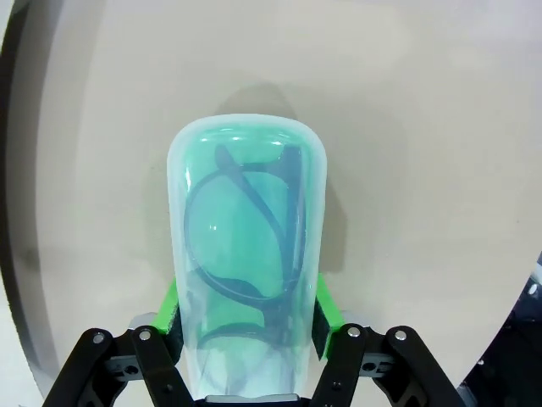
Q: How far into the scene is the point at <329, 321>, counting from the camera? (in inches)
A: 4.1 inches
Q: Tell me if the point at <302, 48> is nearer to the camera than 3 inches.
A: no
Q: Compute the depth of the point at <515, 114> in camera coordinates. (in inches)
A: 4.9 inches
Q: Please tell me the depth of the point at <52, 389> as seen from the camera. (in inches)
A: 2.5 inches
Q: how far away is the point at <469, 32> from the camera in this shot
(in inches)
A: 4.4 inches
